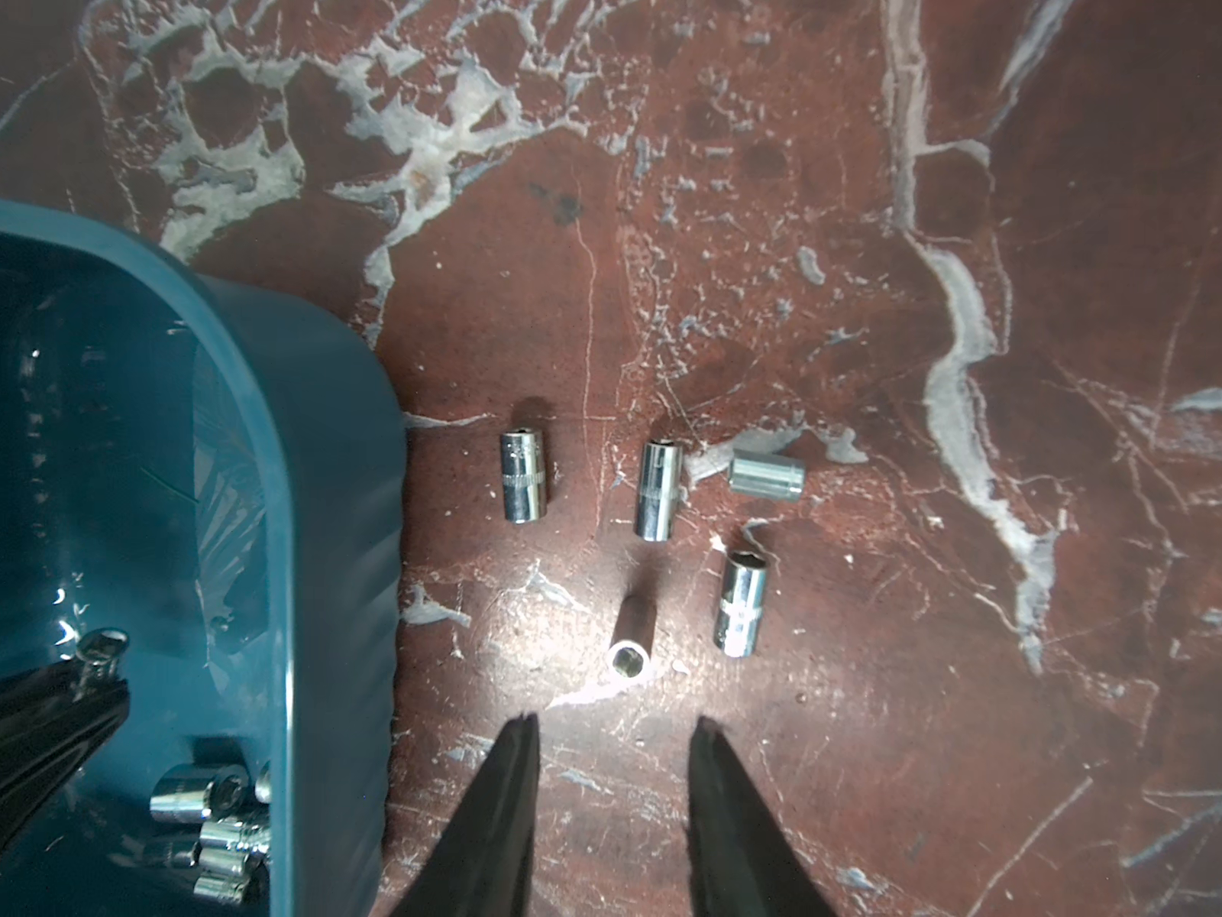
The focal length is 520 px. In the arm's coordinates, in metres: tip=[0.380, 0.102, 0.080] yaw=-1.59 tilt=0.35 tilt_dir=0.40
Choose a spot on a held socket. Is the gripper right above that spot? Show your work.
Held socket: at (100, 648)
Going straight down, the gripper lands at: (638, 614)
Error right in the picture ≈ -0.171 m
Error up in the picture ≈ -0.019 m
Picture right, in the arm's axes = (cos(yaw), sin(yaw)) = (cos(-1.59), sin(-1.59)) = (-0.019, -1.000)
Picture up, in the arm's axes = (-sin(yaw), cos(yaw)) = (1.000, -0.019)
Move = error right × picture right + error up × picture up = -0.171 × (-0.019, -1.000) + (-0.019) × (1.000, -0.019) = (-0.016, 0.171) m
Target = tip + move = (0.380, 0.102) + (-0.016, 0.171) = (0.364, 0.273) m
Length of the move = √((-0.016)² + 0.171²) = 0.172 m
Lined up (within 0.02 m)? 0.172 ≥ 0.02, so no
